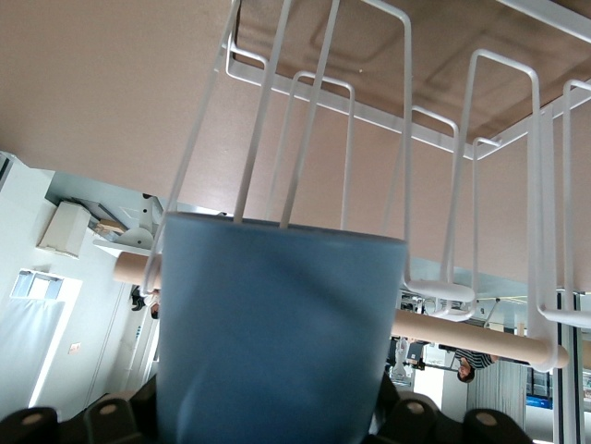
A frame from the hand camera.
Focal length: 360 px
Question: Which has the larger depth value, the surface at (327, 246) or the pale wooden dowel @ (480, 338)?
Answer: the pale wooden dowel @ (480, 338)

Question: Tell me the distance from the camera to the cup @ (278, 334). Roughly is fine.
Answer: 3 inches

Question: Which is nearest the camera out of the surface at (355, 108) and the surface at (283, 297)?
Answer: the surface at (283, 297)

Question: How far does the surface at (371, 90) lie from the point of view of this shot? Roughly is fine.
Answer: 11 inches

